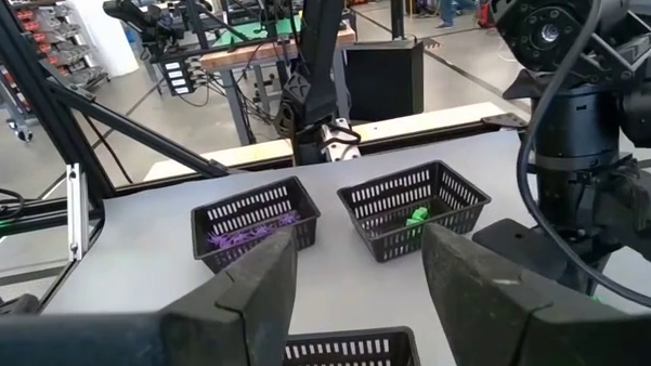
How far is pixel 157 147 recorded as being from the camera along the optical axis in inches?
21.87

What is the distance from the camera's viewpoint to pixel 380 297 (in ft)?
1.25

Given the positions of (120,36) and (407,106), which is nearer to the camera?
(407,106)

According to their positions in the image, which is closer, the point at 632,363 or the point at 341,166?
the point at 632,363

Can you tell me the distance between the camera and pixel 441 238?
92mm

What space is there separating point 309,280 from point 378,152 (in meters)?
0.32

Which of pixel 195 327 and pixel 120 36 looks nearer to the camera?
pixel 195 327

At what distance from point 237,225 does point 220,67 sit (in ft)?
4.62

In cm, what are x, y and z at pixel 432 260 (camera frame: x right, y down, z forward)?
(3.0, 2.1, 9.6)

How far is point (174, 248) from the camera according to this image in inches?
19.88

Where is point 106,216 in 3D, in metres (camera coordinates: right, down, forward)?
(-0.382, 0.058, 0.606)

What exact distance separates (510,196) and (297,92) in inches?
13.40

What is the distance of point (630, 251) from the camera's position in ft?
1.23

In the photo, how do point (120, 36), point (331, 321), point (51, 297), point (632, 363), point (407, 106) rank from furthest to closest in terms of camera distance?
point (120, 36)
point (407, 106)
point (51, 297)
point (331, 321)
point (632, 363)

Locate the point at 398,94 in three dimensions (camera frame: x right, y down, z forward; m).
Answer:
(0.500, -0.607, 2.412)

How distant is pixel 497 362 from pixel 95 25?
533.9 cm

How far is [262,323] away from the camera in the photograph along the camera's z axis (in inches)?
2.70

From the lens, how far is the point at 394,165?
1.952 ft

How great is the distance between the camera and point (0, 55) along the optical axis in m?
0.48

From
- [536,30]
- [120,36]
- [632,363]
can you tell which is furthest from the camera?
[120,36]

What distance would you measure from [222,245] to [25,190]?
9.289 ft

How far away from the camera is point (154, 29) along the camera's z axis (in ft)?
5.79

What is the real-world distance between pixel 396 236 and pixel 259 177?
0.29 meters
